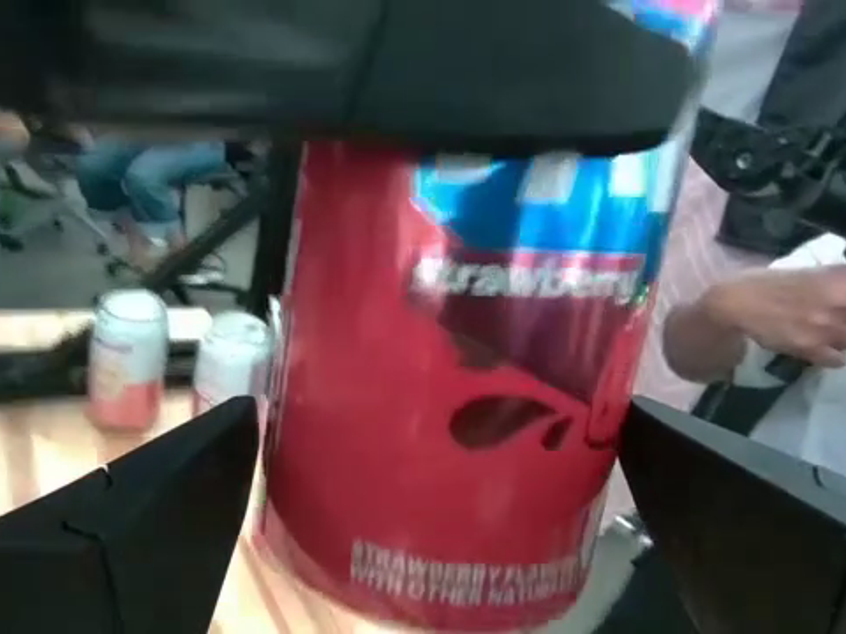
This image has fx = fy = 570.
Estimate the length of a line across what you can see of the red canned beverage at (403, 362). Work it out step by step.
Actual size ≈ 5.6 cm
Edges: (281, 345), (630, 395)
Apparent size = √((630 − 281)² + (395 − 345)²) = 353 px
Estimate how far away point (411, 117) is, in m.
0.08
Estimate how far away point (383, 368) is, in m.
0.08
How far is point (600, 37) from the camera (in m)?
0.08
